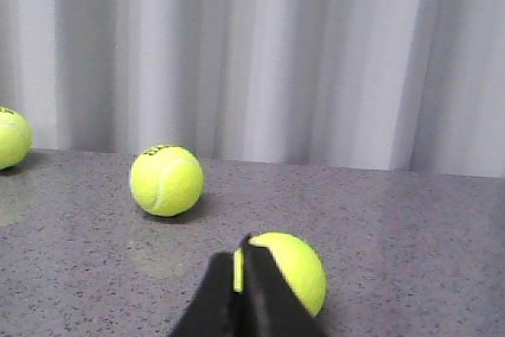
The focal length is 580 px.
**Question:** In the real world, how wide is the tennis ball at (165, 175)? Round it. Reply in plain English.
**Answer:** Width-wise, the tennis ball at (165, 175) comes in at 7 cm.

